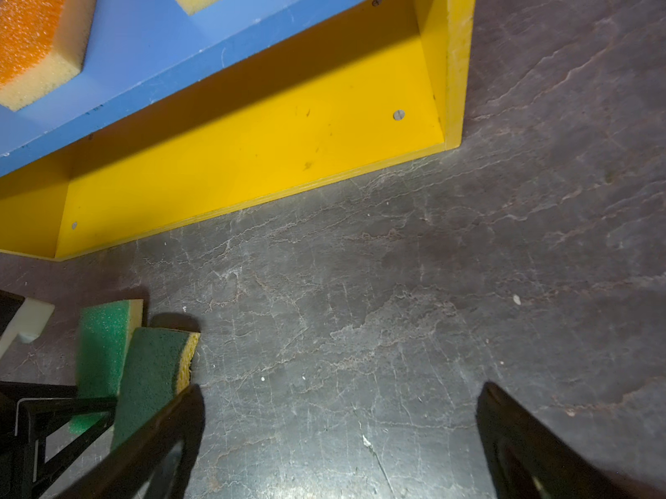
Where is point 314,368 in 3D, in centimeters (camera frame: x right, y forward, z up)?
(-1.5, 22.7, -8.9)

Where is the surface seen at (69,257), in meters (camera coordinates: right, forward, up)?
(-0.344, 0.370, -0.009)

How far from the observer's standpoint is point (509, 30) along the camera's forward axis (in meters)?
0.231

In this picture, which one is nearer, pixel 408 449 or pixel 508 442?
pixel 508 442

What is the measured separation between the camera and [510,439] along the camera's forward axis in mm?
79

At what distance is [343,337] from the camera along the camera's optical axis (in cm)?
22.4

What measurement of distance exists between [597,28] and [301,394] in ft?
1.137

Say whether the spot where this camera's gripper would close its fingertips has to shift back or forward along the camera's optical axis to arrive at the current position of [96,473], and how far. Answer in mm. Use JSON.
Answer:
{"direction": "back", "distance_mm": 33}

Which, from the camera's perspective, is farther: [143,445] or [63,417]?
[63,417]

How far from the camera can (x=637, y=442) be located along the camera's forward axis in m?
0.153

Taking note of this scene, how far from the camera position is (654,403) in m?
0.154

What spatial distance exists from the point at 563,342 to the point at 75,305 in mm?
495

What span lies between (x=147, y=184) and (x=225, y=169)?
114 mm

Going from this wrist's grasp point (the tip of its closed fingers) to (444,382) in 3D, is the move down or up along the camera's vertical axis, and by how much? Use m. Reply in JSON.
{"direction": "down", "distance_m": 0.036}

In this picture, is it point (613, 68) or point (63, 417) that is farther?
point (63, 417)

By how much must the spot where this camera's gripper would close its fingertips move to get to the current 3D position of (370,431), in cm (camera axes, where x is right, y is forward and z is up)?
(2.5, 10.6, -7.2)

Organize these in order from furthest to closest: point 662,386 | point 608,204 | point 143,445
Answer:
point 608,204
point 662,386
point 143,445

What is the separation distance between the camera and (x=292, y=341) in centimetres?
23.9

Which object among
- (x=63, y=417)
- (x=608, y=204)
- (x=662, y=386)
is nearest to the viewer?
(x=662, y=386)

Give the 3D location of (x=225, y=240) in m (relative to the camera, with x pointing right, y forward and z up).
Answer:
(-0.111, 0.290, 0.008)

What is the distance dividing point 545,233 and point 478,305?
6.4cm

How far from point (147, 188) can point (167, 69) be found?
236 mm

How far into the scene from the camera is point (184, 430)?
86 millimetres

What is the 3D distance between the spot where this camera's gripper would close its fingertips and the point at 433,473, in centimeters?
13.8

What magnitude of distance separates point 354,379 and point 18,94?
28.9 centimetres

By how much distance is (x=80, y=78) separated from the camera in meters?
0.172

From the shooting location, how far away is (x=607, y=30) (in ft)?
0.669
